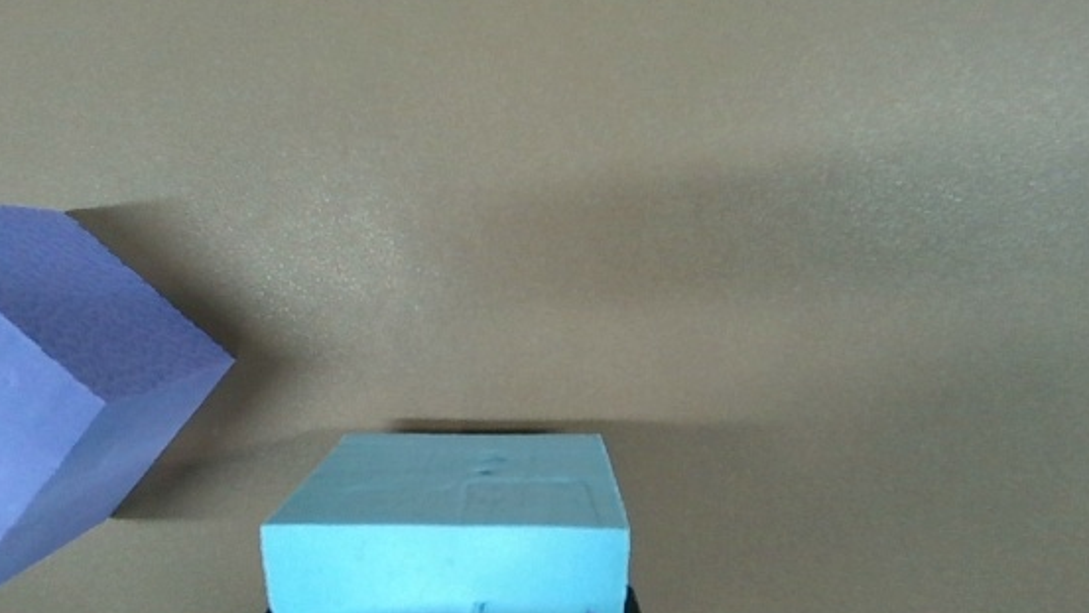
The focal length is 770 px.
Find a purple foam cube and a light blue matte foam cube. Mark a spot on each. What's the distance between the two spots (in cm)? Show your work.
Purple foam cube: pixel (16, 399), depth ≈ 14.4 cm
Light blue matte foam cube: pixel (444, 558), depth ≈ 12.7 cm
Difference in the image plane ≈ 8.7 cm
Depth difference = 14.4 - 12.7 = 1.7 cm
Straight-line distance = sqrt(difference in the image plane^2 + depth difference^2) = sqrt(8.7^2 + 1.7^2) = 8.9 cm
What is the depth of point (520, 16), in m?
0.184
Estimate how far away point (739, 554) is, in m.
0.199
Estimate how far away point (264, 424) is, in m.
0.203
